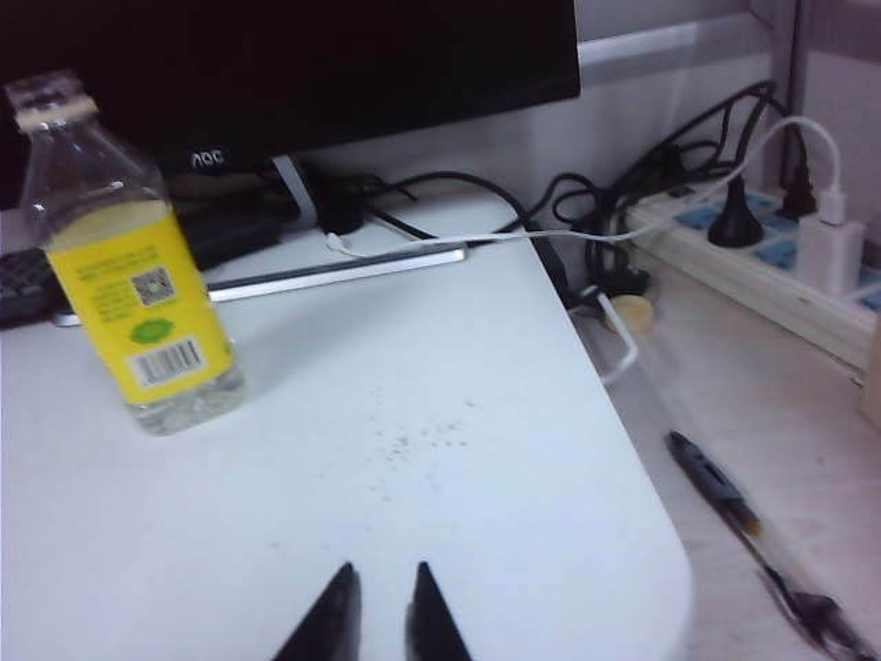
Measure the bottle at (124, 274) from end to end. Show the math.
Actual size ≈ 17.4 cm
Opposite edges: (42, 75), (188, 426)
Size in pixels = sqrt((188 - 42)^2 + (426 - 75)^2) = 380 px
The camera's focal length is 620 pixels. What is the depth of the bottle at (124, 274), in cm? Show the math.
Depth = focal length * actual size / size in pixels = 620 * 17.4 / 380 = 28.4 cm
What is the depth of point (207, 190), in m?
0.55
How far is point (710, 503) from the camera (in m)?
0.30
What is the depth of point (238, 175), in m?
0.55
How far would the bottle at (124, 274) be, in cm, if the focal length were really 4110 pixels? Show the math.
Depth = focal length * actual size / size in pixels = 4110 * 17.4 / 380 = 188.2 cm
